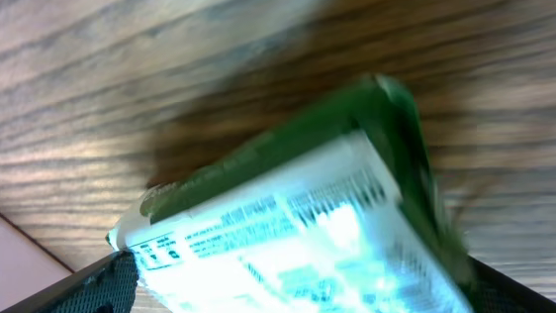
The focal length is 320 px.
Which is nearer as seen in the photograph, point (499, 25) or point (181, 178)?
point (499, 25)

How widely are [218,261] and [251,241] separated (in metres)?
0.013

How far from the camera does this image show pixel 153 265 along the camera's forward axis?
9.0 centimetres

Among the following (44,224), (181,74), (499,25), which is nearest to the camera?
(499,25)

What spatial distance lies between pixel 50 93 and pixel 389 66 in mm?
93

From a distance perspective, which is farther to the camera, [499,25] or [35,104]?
[35,104]

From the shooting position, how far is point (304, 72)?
0.245 feet

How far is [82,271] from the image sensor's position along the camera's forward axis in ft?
0.260

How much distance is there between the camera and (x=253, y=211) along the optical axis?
7.0 centimetres

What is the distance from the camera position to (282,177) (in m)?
0.065

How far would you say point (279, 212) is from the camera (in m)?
0.068

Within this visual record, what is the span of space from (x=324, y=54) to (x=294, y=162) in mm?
26

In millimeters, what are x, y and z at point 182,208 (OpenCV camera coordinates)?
(-24, 13, 80)

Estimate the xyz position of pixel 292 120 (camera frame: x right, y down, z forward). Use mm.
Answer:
(4, -9, 81)

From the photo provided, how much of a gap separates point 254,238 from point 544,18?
0.239 feet

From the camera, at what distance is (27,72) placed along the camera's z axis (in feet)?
0.293

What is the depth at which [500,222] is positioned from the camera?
0.093m

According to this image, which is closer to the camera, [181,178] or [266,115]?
[266,115]

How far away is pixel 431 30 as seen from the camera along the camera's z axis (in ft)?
0.209

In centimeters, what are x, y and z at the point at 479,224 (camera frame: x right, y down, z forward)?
(6.1, 2.0, 9.5)

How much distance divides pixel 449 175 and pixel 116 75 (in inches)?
3.66

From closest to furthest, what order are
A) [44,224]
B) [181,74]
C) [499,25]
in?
[499,25] → [181,74] → [44,224]

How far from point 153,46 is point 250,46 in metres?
0.024
